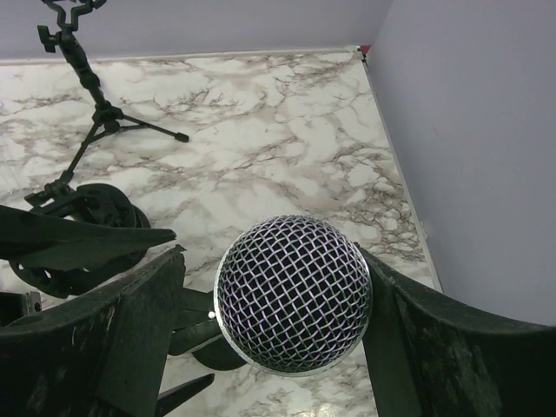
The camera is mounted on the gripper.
If the microphone stays put, does the black stand at (107, 115) need a nudge closer to the camera or farther from the camera to meet it?
Closer.
From the black stand at (107, 115), is the gripper toward the right or left edge of the image?
Right.
Which way in the image, up or down, should the robot move the black stand at (107, 115) to put it at the microphone?
Down.
Which horizontal direction does the microphone take toward the black stand at (107, 115) in this image, right or left?
Left.
